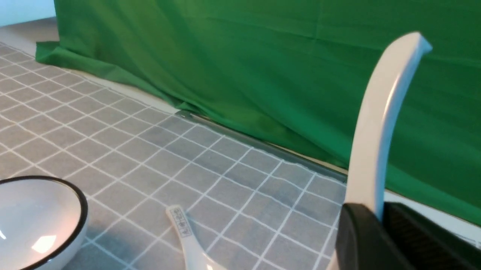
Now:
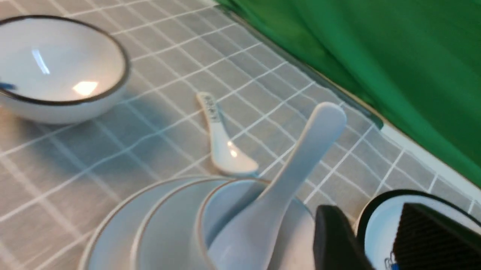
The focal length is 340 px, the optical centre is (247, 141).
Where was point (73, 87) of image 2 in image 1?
[32, 247]
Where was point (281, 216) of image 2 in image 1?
out of view
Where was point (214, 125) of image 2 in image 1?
[186, 240]
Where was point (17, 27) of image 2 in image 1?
out of view
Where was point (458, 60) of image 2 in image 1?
[409, 109]
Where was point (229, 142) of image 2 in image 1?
[204, 255]
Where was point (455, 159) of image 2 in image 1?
[445, 202]
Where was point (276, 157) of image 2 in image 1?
[257, 257]
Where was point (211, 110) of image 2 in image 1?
[181, 224]
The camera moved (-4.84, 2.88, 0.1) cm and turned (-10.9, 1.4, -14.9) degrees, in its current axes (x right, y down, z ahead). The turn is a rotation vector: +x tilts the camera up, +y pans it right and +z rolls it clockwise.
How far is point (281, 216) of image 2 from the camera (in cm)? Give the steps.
In image 1: out of view, so can't triangulate
Estimated depth ≈ 20.1 cm
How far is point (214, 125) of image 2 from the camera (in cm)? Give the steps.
In image 1: (186, 240)
Lens distortion: small
With the camera's turn undone = (186, 240) rotated by (10.9, -1.4, 14.9) degrees = (165, 154)
Shift in x = 165 − 214 = -49 px
Pixels from centre = 165 − 247 = -82 px
Depth = (focal length × move right − pixels from centre × move ahead) ÷ shift = (340 × (-4.84) − (-82) × 0.1) ÷ (-49) = (-1645.6 − (-8.2)) ÷ (-49) = -1637.4 ÷ (-49) = 33.4 cm
